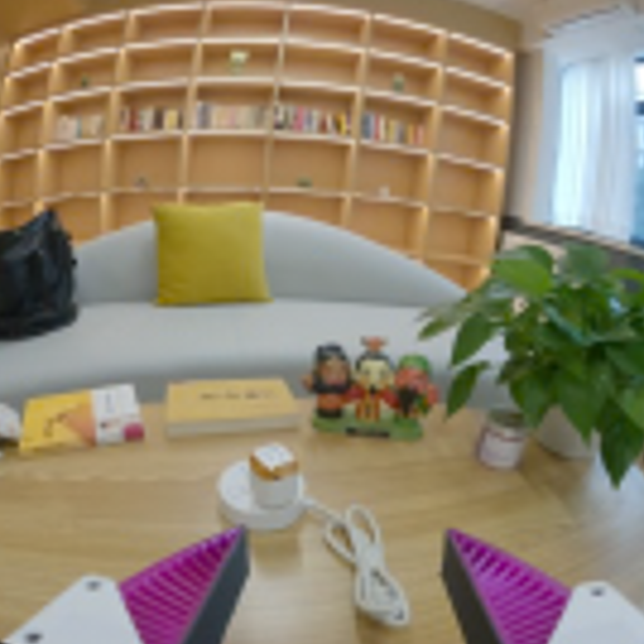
Operator: Locate the white sofa with one point.
Robot: (175, 319)
Operator: I'm wondering how far the surface at (257, 410) is from the surface at (545, 545). In centimeters, please. A rough figure will do. Write numbers in words.
Robot: Forty-four centimetres
Operator: Where in the image can you see the white charger?
Robot: (276, 492)
Operator: Point to the bookshelf.
Robot: (271, 127)
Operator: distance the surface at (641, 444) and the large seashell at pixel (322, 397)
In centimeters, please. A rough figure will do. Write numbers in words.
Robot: Not in view
